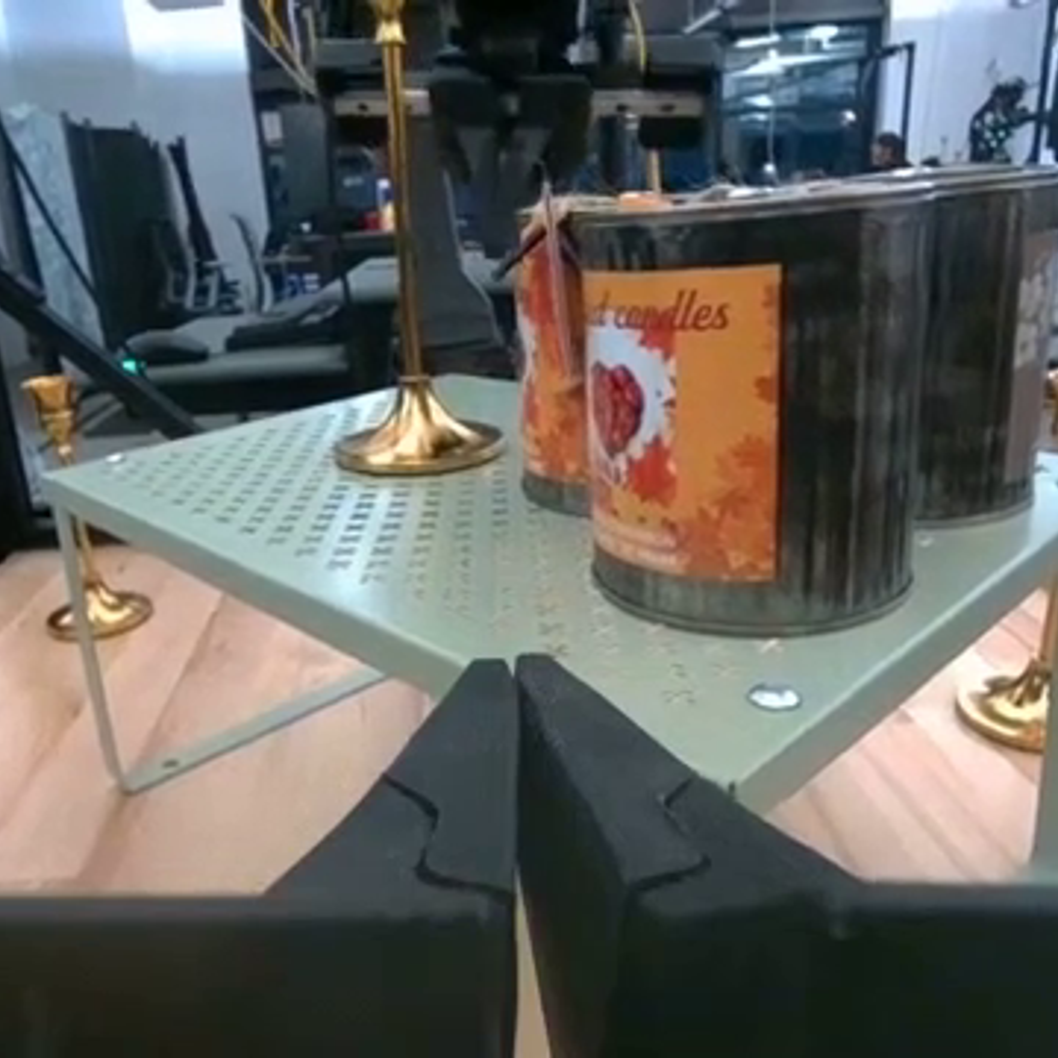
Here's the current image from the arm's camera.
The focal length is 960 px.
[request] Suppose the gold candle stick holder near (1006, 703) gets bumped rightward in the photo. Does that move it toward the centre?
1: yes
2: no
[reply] 2
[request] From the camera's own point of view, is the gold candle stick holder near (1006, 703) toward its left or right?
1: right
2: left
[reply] 1
